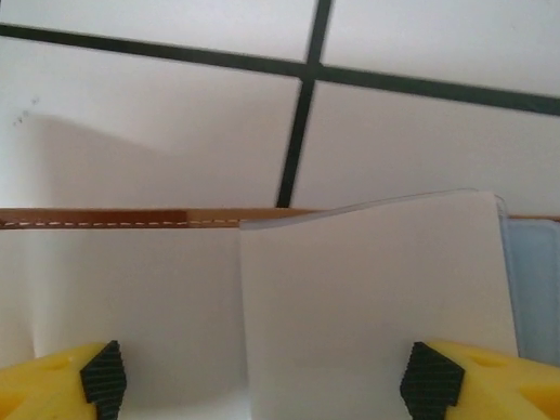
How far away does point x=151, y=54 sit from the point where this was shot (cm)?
11.0 cm
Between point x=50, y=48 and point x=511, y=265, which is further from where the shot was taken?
Point x=50, y=48
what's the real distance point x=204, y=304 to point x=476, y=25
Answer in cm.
8.4 cm
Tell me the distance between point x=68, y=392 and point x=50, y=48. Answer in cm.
9.4 cm
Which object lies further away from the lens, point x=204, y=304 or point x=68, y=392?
Point x=204, y=304
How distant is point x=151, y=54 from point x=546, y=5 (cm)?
9.0 cm
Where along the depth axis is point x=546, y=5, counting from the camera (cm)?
8.7 cm
